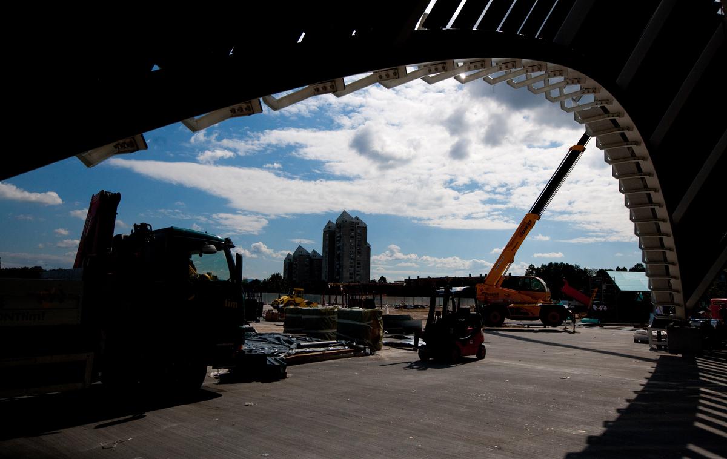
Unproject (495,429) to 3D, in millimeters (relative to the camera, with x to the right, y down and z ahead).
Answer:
(1853, 2815, 6664)

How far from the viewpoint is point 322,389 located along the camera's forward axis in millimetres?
9750

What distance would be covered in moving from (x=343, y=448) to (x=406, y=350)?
12001mm

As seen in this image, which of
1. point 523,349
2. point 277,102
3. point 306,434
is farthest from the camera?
point 523,349

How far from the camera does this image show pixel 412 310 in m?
53.2

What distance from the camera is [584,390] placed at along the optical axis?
387 inches

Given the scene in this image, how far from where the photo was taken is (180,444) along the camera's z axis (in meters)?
5.95

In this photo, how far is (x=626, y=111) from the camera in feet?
53.0

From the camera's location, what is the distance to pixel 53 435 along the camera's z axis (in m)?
6.31

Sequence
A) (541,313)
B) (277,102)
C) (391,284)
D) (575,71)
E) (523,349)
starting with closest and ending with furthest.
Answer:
(277,102) → (575,71) → (523,349) → (541,313) → (391,284)

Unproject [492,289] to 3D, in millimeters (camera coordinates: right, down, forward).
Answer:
(8352, 3872, 30750)

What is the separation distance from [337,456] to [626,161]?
1733 cm

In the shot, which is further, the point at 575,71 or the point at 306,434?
the point at 575,71

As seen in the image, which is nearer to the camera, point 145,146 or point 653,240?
point 145,146

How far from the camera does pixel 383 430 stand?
21.6 feet

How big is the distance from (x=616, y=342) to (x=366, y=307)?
1535 centimetres

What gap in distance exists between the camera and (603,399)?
8.96 metres

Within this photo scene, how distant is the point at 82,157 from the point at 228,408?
4.56 metres

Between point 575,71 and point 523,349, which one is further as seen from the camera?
point 523,349

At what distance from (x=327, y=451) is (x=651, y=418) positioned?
209 inches

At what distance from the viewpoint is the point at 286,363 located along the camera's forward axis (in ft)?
40.0

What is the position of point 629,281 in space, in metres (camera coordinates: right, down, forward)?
(24.86, 4.84, 44.25)

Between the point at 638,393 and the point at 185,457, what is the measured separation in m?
8.70
